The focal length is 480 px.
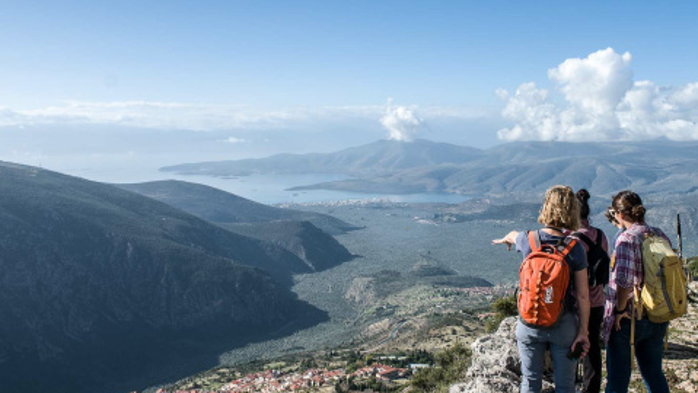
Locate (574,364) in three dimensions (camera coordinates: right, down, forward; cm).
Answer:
(198, 149, 428)

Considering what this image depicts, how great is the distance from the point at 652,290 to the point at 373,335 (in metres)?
63.4

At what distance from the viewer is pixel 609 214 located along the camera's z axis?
475 cm

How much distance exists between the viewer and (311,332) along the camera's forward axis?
78788 millimetres

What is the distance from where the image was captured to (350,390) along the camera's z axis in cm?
2810

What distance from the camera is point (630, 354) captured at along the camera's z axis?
4378 millimetres

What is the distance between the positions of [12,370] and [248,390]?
147 feet

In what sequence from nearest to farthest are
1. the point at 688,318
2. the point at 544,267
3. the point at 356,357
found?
1. the point at 544,267
2. the point at 688,318
3. the point at 356,357

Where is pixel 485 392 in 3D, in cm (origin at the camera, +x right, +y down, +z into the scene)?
(184, 265, 647)

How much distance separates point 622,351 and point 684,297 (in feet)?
2.24

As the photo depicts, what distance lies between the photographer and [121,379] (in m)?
61.4

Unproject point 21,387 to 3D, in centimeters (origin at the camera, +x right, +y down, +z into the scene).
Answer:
(-4103, 2398, 5686)

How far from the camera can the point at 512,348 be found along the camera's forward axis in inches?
306

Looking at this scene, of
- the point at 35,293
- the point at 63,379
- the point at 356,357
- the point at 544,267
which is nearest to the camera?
the point at 544,267

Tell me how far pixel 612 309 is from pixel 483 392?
275 centimetres

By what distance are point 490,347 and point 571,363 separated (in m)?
4.99

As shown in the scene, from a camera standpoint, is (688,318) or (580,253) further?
(688,318)

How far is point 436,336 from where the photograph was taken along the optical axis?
41.4 meters

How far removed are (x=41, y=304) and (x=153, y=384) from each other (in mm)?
28100

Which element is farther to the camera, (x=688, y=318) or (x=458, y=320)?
(x=458, y=320)

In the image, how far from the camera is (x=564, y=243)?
414 centimetres

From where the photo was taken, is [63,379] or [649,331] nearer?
[649,331]

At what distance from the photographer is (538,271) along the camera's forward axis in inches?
162
